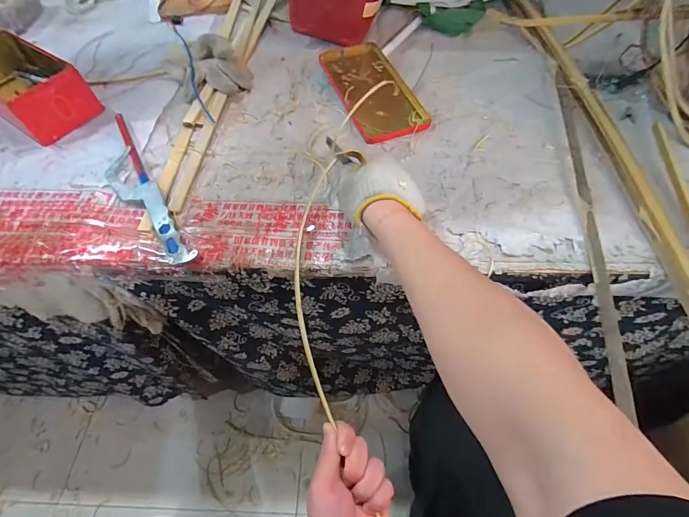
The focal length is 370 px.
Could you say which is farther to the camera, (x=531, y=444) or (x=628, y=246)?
(x=628, y=246)

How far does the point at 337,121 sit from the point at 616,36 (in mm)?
628

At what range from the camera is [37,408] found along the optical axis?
1.034 meters

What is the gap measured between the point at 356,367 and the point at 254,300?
429mm

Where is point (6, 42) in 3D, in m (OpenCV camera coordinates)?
(-0.602, -0.384, 0.661)

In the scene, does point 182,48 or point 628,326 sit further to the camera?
point 182,48

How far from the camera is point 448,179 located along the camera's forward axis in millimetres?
507

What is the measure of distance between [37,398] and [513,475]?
1292 millimetres

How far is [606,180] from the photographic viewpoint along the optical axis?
1.631 ft

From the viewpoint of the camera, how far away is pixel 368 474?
0.364 metres

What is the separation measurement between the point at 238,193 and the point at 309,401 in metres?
0.669

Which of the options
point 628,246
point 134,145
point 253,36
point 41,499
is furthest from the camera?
point 41,499

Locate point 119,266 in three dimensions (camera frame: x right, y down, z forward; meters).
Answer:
(-0.276, 0.009, 0.457)

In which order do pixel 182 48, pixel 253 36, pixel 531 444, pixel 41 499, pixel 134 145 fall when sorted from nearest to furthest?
pixel 531 444 < pixel 134 145 < pixel 182 48 < pixel 253 36 < pixel 41 499

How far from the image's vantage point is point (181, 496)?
916mm

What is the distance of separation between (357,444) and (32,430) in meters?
1.102

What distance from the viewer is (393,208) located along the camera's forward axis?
35.3 cm

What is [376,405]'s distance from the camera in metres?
0.999

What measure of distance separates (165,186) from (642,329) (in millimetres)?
706

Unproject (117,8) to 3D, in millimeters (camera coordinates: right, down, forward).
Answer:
(-517, -569, 845)

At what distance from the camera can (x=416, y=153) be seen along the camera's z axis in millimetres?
541

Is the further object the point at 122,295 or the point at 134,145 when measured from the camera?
the point at 134,145

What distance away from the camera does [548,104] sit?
23.47 inches
